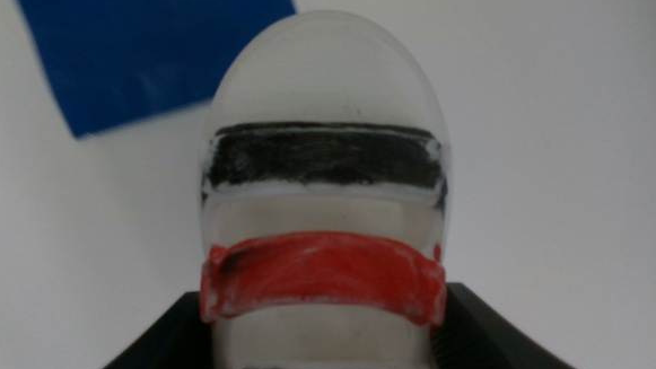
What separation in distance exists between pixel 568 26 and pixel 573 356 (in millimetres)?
182

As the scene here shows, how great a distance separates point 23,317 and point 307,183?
19.2cm

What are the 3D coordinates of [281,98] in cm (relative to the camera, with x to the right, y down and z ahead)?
(-0.9, -1.7, 9.8)

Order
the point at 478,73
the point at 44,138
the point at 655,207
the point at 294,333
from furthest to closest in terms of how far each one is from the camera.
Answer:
the point at 655,207
the point at 478,73
the point at 44,138
the point at 294,333

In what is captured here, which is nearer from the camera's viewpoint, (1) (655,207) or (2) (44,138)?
(2) (44,138)

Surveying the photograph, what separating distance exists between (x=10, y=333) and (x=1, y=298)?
0.016 m

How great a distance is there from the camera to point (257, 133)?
9.5 centimetres

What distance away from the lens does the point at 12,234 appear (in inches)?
8.50

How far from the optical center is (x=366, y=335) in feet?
0.280

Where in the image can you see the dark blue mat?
(154, 45)

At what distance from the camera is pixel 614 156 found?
0.911 ft

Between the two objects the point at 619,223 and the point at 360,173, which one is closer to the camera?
the point at 360,173

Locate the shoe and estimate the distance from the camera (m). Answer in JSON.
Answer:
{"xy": [322, 192], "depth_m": 0.091}

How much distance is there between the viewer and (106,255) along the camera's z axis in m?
0.223

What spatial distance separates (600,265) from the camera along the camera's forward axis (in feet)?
0.941

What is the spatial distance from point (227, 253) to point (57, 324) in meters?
0.173

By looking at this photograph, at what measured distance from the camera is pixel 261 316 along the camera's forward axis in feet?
0.283

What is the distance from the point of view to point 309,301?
85 mm

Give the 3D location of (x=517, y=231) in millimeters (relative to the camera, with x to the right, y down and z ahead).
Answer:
(103, 26, 279)
